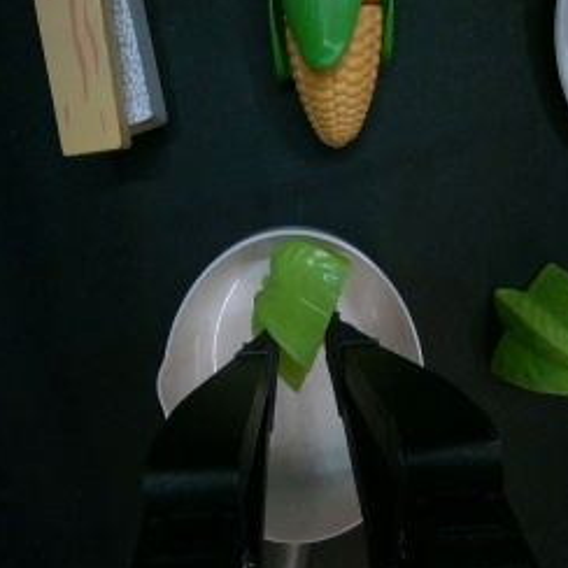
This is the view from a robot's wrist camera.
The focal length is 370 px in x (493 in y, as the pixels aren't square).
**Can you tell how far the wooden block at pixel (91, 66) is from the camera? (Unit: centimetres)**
14.0 centimetres

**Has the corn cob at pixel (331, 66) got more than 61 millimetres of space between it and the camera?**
yes

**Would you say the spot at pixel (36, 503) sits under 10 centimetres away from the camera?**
no

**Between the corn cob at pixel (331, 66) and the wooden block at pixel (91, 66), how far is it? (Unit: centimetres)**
9.2 centimetres

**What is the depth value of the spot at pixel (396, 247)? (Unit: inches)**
7.1 inches

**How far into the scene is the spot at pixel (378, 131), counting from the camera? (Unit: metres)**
0.172 metres

